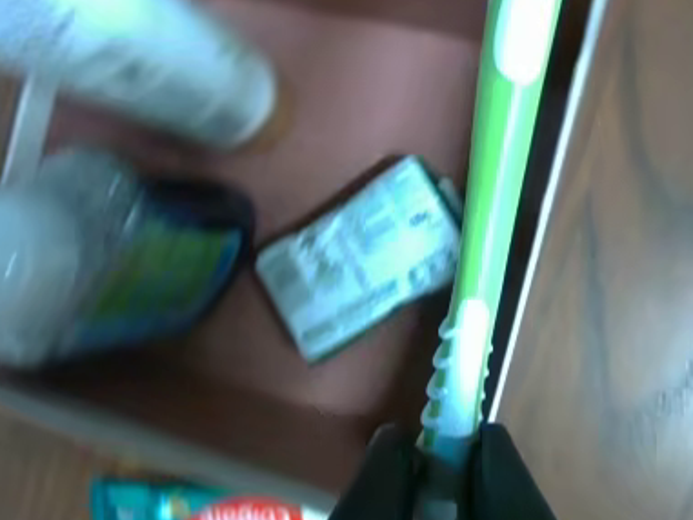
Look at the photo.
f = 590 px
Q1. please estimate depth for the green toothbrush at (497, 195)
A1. About 86 millimeters

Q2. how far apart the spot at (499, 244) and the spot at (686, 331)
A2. About 203 millimeters

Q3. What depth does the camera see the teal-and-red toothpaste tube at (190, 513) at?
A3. About 297 millimeters

